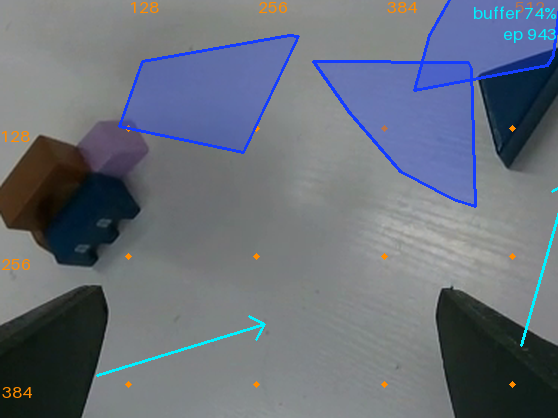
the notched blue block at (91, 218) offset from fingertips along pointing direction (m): 0.165
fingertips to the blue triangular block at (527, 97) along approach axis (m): 0.130
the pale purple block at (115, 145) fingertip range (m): 0.272
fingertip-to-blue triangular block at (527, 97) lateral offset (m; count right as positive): +0.110
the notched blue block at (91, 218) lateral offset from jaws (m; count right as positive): -0.124
